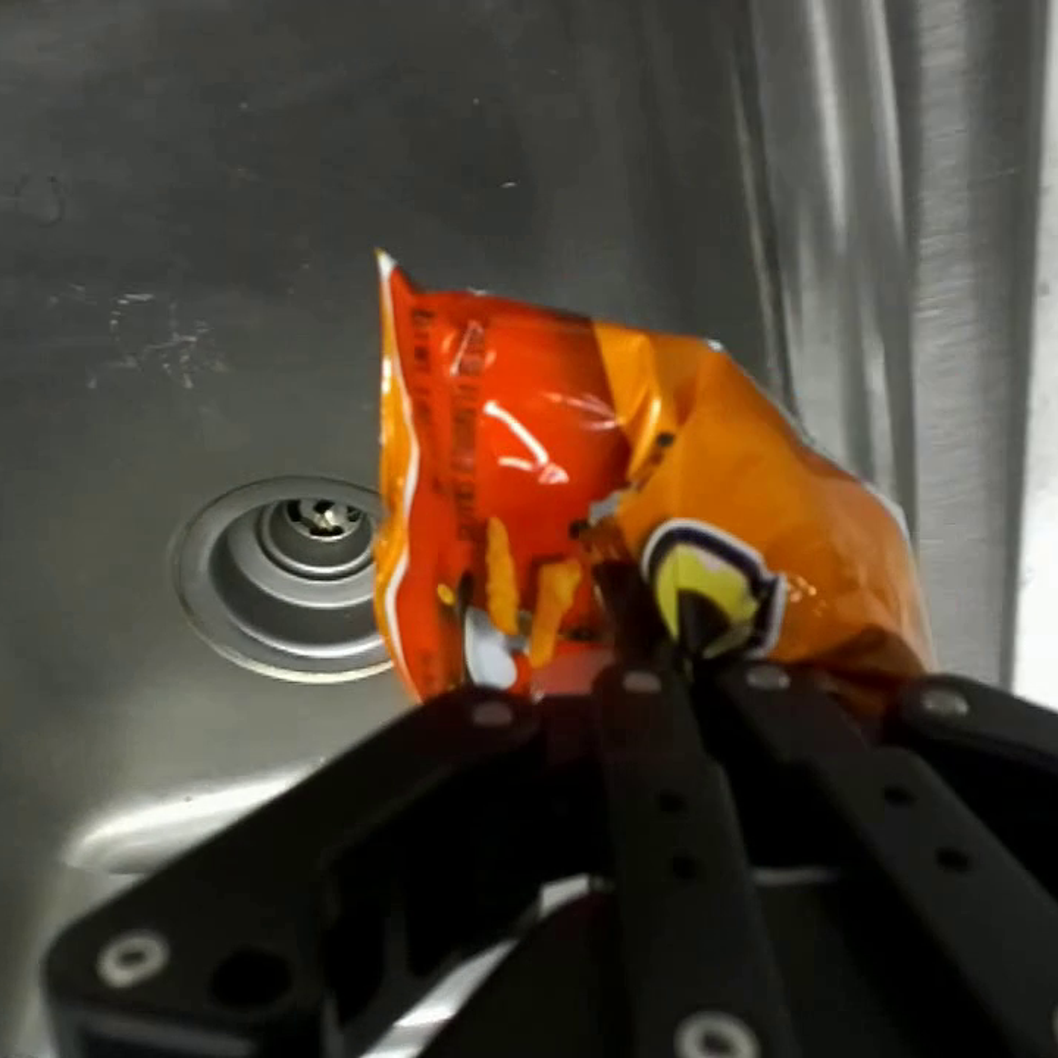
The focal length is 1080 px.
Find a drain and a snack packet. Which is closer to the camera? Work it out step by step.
Drain: pixel (278, 541), depth ≈ 47.7 cm
Snack packet: pixel (591, 445), depth ≈ 15.2 cm
Compare the depths: 15.2 < 47.7
Answer: snack packet
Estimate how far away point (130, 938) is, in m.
0.088
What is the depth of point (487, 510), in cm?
15.6
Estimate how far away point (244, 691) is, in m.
0.496
